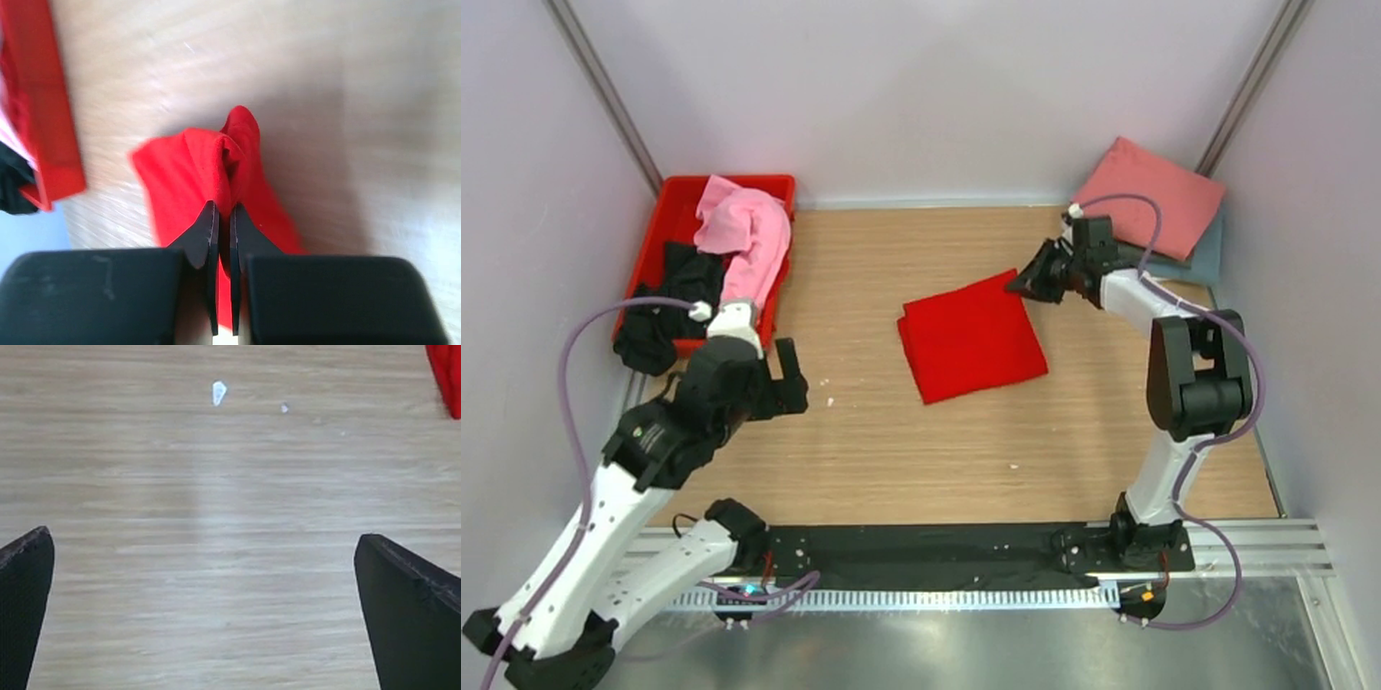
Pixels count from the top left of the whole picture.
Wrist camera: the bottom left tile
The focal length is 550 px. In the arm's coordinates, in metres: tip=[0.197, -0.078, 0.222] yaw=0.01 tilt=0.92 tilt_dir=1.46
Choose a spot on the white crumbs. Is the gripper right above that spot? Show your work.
White crumbs: at (218, 393)
Where the gripper would land: (162, 513)
Gap right in the picture: about 0.037 m
Gap up in the picture: about 0.081 m
Picture right, in the arm's axes = (cos(yaw), sin(yaw)) = (cos(0.01), sin(0.01)) = (1.000, 0.010)
Picture up, in the arm's axes = (-sin(yaw), cos(yaw)) = (-0.010, 1.000)
Move = gap right * picture right + gap up * picture up = 0.037 * (1.000, 0.010) + 0.081 * (-0.010, 1.000) = (0.036, 0.081) m
Goal = tip + move = (0.197, -0.078) + (0.036, 0.081) = (0.233, 0.003) m
Length of the move = sqrt(0.036^2 + 0.081^2) = 0.089 m
Lined up (within 0.02 m)? 0.089 >= 0.02, so no
